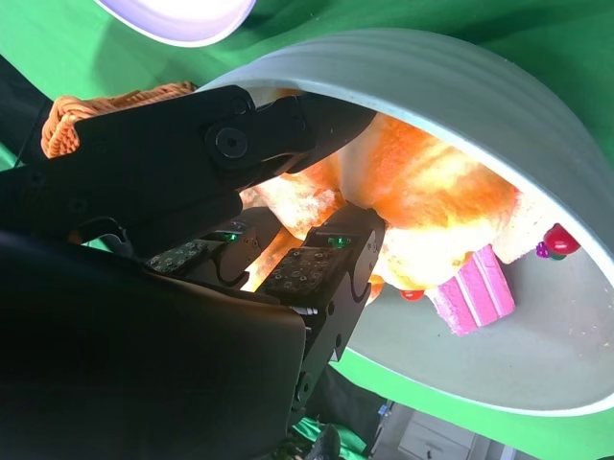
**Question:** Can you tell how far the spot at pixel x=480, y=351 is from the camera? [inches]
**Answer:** 8.0

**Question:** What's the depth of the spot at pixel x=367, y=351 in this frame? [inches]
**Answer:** 9.4

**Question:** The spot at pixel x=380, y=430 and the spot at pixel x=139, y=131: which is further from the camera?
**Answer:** spot at pixel x=380, y=430

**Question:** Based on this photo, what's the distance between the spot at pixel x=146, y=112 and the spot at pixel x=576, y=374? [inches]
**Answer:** 7.3

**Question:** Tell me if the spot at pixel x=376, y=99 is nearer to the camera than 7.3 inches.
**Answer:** Yes.

